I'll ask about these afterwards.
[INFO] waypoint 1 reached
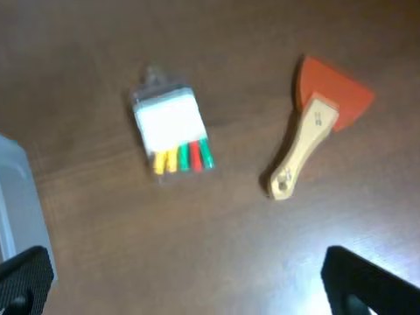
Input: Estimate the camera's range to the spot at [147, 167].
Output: About 13.0 inches
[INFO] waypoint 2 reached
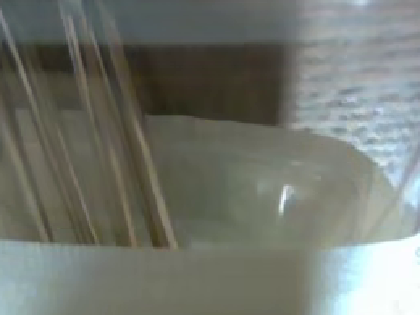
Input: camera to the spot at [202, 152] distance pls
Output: About 3.5 inches
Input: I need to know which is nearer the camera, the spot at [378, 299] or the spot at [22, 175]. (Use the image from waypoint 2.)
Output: The spot at [22, 175]
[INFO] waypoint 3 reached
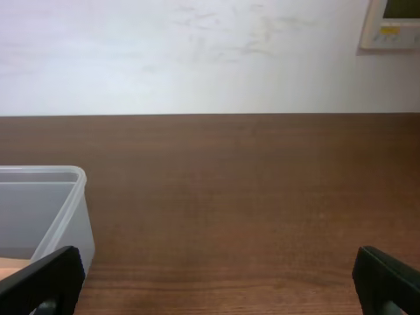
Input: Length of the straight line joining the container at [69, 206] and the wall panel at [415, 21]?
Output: About 25.9 inches
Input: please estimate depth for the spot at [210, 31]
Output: About 21.2 inches
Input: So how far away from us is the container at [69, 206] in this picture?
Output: About 9.0 inches
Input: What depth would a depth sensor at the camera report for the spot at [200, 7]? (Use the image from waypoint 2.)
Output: About 3.1 inches
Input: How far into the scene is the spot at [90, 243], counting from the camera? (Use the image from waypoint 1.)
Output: About 12.1 inches
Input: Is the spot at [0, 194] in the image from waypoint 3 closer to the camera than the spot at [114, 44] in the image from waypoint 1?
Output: Yes
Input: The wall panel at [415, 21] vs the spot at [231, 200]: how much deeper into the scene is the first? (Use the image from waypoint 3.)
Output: About 5.9 inches
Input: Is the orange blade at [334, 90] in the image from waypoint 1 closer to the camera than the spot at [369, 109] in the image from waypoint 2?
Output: No
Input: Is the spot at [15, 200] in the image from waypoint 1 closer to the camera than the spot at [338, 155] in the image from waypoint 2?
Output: No
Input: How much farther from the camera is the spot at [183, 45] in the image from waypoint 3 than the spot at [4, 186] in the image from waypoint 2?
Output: 18.3 inches
